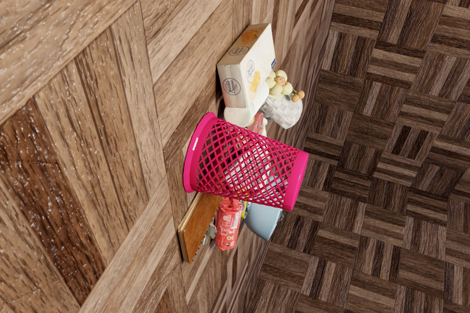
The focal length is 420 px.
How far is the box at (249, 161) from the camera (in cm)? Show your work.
Edge pixels: (224, 172), (270, 171)
Actual size across the line of sight ≈ 13.5 cm
Size in the image = √((270 - 224)² + (172 - 171)²) = 46 px
Depth = focal length × actual size / size in the image = 420 × 13.5 / 46 = 123.3 cm
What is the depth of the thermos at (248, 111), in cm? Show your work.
Edge pixels: (224, 119), (269, 89)
Actual size across the line of sight ≈ 13.4 cm
Size in the image = √((269 - 224)² + (119 - 89)²) = 54 px
Depth = focal length × actual size / size in the image = 420 × 13.4 / 54 = 104.2 cm
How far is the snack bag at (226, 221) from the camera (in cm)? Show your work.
Edge pixels: (231, 198), (222, 250)
Actual size across the line of sight ≈ 15.7 cm
Size in the image = √((231 - 222)² + (250 - 198)²) = 53 px
Depth = focal length × actual size / size in the image = 420 × 15.7 / 53 = 124.4 cm
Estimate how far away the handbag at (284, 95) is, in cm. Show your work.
Edge pixels: (285, 72), (275, 121)
Actual size across the line of sight ≈ 14.6 cm
Size in the image = √((285 - 275)² + (121 - 72)²) = 50 px
Depth = focal length × actual size / size in the image = 420 × 14.6 / 50 = 122.6 cm
